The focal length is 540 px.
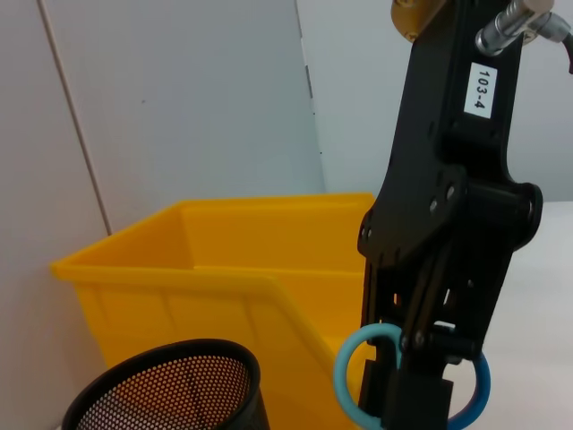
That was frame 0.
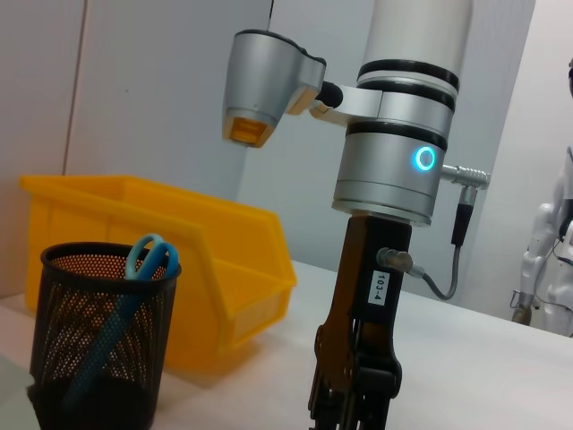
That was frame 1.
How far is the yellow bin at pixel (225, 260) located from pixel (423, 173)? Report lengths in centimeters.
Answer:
28.1
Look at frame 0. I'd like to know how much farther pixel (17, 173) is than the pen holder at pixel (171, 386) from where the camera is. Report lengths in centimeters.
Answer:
11.2
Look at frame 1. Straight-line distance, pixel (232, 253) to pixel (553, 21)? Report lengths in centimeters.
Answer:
225.5
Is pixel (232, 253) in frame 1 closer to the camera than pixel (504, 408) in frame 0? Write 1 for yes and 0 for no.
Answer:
0
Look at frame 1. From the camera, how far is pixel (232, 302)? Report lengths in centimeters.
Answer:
53.5
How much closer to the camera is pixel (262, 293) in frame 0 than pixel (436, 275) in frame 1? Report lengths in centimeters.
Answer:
61.2
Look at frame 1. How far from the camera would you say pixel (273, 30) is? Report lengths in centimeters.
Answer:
89.3
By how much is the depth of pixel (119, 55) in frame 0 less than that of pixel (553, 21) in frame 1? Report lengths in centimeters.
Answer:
180.3
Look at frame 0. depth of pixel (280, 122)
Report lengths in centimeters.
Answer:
70.0
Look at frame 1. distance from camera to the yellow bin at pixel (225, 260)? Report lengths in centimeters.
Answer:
54.3
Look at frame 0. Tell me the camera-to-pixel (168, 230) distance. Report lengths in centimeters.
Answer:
46.2
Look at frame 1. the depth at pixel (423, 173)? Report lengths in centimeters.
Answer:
30.6
